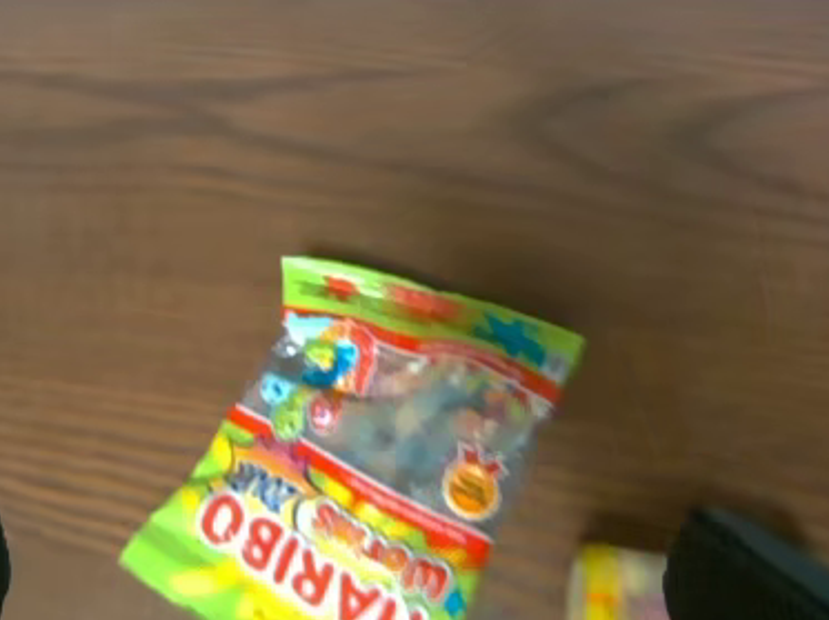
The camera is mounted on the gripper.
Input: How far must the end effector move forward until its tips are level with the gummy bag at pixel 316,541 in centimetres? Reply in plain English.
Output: That'd be 15.5cm.
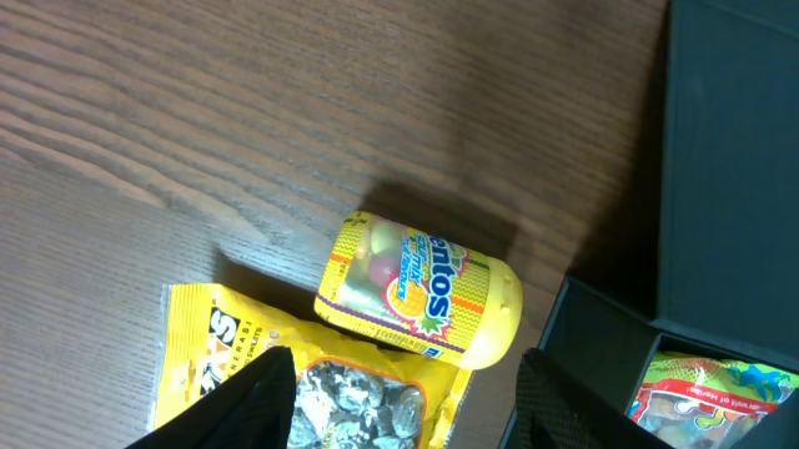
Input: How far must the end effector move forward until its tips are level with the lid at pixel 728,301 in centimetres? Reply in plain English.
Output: That'd be 6.4cm.
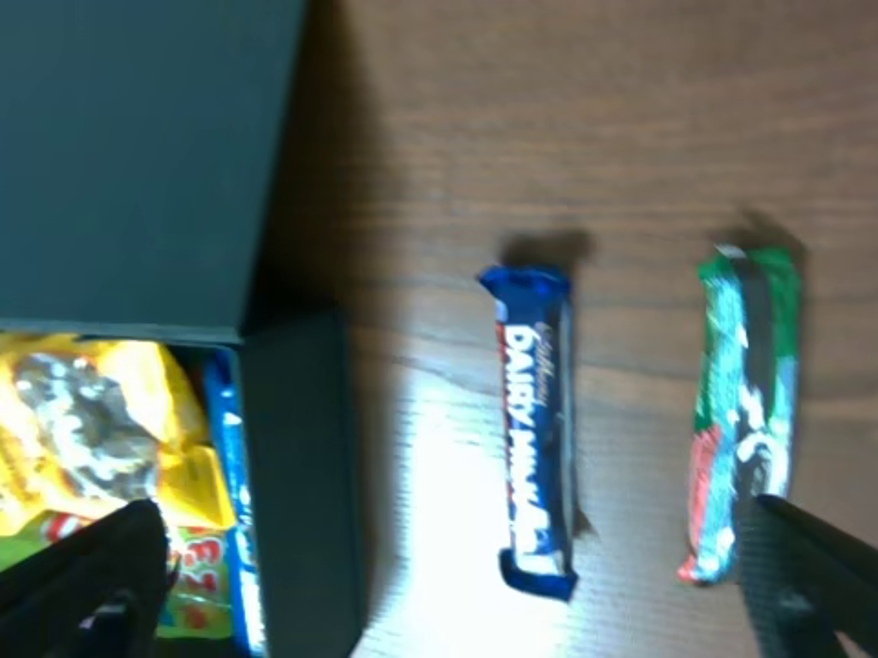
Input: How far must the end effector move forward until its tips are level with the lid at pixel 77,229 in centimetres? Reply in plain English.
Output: That'd be 16.4cm.
